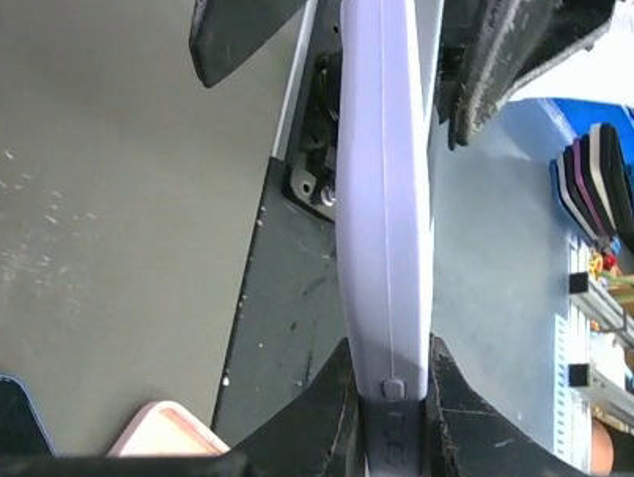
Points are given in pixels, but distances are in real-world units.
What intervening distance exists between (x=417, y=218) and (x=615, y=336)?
0.905m

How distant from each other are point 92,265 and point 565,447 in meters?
0.597

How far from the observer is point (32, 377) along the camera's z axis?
0.281 meters

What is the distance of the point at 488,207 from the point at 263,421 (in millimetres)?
384

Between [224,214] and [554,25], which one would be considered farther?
[224,214]

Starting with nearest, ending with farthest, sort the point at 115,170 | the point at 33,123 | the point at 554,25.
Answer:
the point at 554,25
the point at 33,123
the point at 115,170

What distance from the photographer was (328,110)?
1.475ft

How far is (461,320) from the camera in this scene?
0.565m

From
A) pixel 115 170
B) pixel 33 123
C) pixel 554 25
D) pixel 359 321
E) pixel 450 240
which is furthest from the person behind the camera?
pixel 450 240

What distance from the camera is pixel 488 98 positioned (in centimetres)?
14.5

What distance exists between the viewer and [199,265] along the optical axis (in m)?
0.359

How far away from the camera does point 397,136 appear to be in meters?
0.081

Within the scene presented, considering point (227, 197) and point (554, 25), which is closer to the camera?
point (554, 25)

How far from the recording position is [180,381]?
33.4cm

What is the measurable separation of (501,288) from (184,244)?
15.41 inches

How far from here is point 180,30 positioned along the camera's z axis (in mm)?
383

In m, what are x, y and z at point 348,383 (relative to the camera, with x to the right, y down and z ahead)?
(0.006, 0.026, 0.109)

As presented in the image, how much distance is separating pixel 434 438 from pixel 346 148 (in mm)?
43

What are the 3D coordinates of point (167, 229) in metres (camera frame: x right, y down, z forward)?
(-0.081, -0.005, 0.349)

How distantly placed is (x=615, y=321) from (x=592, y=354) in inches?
3.54

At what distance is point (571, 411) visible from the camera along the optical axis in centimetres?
71.2

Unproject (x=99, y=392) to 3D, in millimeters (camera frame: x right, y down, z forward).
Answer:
(-102, 74, 301)

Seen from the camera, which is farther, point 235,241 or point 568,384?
point 568,384
